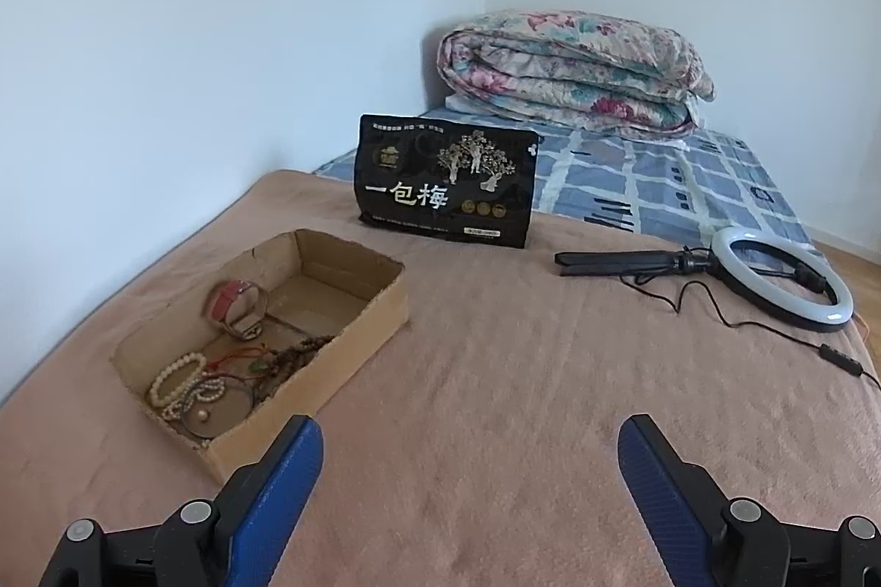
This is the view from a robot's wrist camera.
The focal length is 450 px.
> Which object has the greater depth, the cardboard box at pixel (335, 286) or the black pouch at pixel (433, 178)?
Looks like the black pouch.
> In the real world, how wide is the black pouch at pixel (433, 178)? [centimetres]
15cm or so.
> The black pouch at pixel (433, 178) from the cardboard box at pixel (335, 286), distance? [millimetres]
187mm
